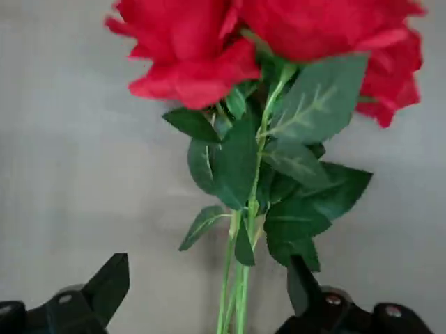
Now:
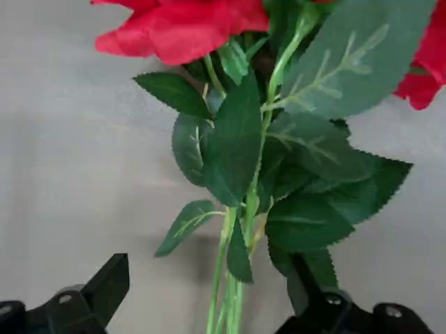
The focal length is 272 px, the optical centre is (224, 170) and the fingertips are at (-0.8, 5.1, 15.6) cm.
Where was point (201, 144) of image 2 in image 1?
[211, 160]
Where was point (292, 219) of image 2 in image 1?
[284, 218]
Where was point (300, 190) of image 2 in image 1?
[290, 195]
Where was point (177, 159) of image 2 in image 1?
[191, 172]
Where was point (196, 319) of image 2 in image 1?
[208, 302]
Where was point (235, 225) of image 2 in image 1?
[241, 224]
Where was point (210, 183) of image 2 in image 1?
[219, 192]
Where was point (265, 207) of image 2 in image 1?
[263, 210]
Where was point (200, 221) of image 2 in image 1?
[212, 222]
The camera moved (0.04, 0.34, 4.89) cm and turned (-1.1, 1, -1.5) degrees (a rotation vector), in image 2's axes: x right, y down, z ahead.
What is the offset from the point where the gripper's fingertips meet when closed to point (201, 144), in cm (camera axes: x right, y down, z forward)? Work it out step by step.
Same point in image 1: (211, 160)
Lens distortion: small, but there's too little parallax to triangulate reliably
Depth ≈ 15.5 cm
Right of the camera = (x − centre x) × depth / focal length = (201 − 224) × 15.5 / 272 = -1.3 cm
Down from the camera = (y − centre y) × depth / focal length = (144 − 170) × 15.5 / 272 = -1.5 cm
Offset = (right, down, depth) − fingertips = (-1.3, -1.5, 15.5) − (-0.8, 5.1, 15.6) = (-0.5, -6.6, -0.1) cm
Between the fingers? no
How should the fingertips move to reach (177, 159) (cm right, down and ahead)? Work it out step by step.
Same point in image 1: (191, 172)
Lens distortion: small, but there's too little parallax to triangulate reliably
Depth ≈ 17.1 cm
Right of the camera = (x − centre x) × depth / focal length = (177 − 224) × 17.1 / 272 = -3.0 cm
Down from the camera = (y − centre y) × depth / focal length = (159 − 170) × 17.1 / 272 = -0.7 cm
Offset = (right, down, depth) − fingertips = (-3.0, -0.7, 17.1) − (-0.8, 5.1, 15.6) = (-2.2, -5.8, 1.5) cm
Between the fingers? no
